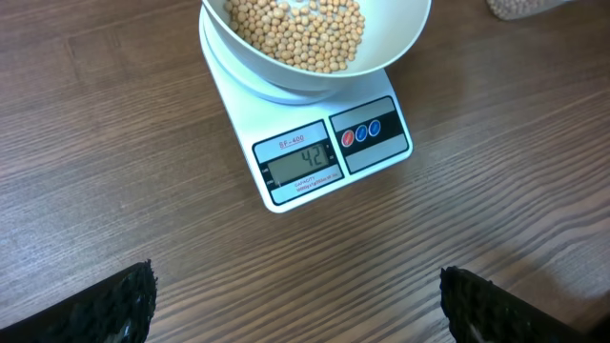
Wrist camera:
Break down the path from the hand to the white bowl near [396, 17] into its three gripper-frame parts.
right by 7.2 cm, then up by 7.5 cm, then forward by 20.1 cm
How far is the white scale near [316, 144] beyond where the jaws currently end, along the gripper axis?
18.1 cm
Lateral shift needed to align the end effector with the white scale?
right by 1.0 cm
